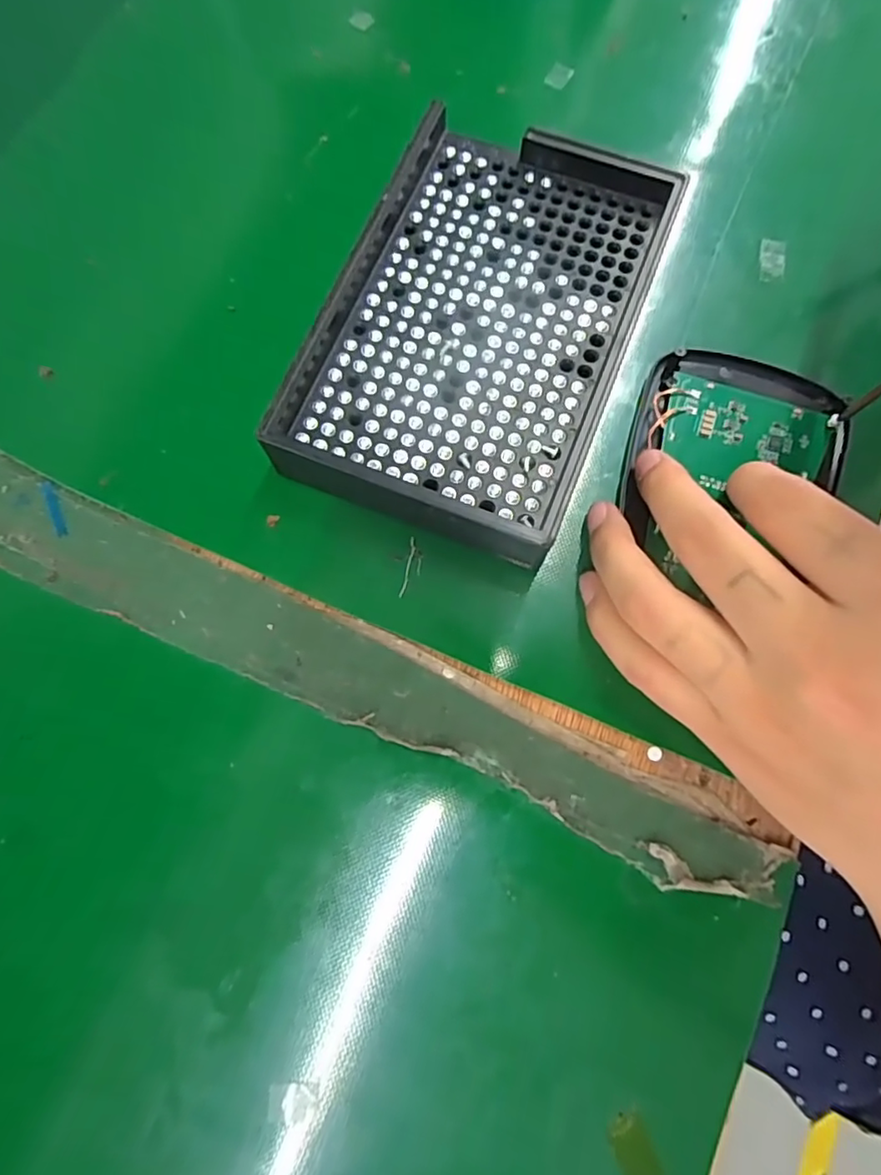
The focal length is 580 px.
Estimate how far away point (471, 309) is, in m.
0.175
